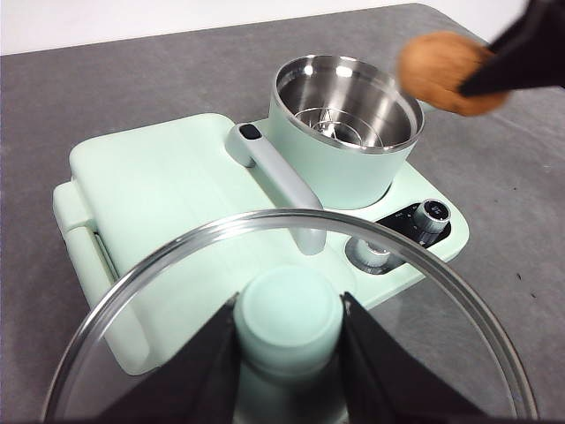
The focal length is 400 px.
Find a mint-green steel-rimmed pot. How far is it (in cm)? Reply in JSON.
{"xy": [344, 124], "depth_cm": 46.9}
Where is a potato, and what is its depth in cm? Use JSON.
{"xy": [436, 61], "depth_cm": 26.5}
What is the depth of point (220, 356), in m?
0.091
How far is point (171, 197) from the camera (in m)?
0.350
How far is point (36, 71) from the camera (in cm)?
56.4
